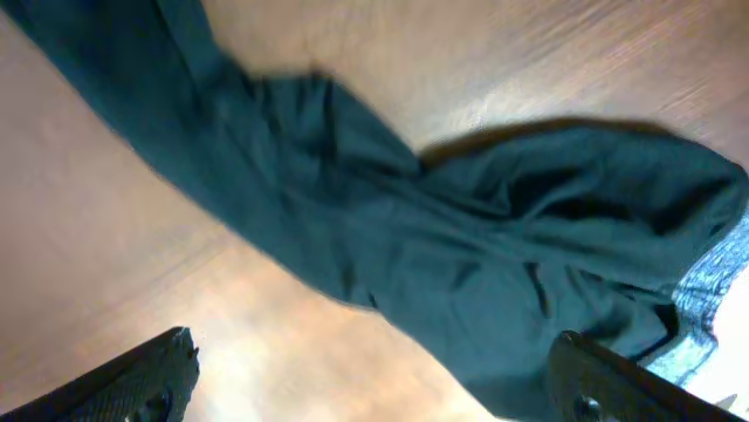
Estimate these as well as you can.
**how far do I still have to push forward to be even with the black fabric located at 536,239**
18.3 cm more.

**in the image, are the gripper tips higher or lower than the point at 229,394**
The gripper tips are higher in the image.

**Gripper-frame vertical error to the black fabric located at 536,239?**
Move 7.0 cm down.

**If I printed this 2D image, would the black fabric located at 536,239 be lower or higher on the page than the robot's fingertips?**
The black fabric located at 536,239 is higher in the 2D image.

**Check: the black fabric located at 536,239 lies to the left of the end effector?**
no

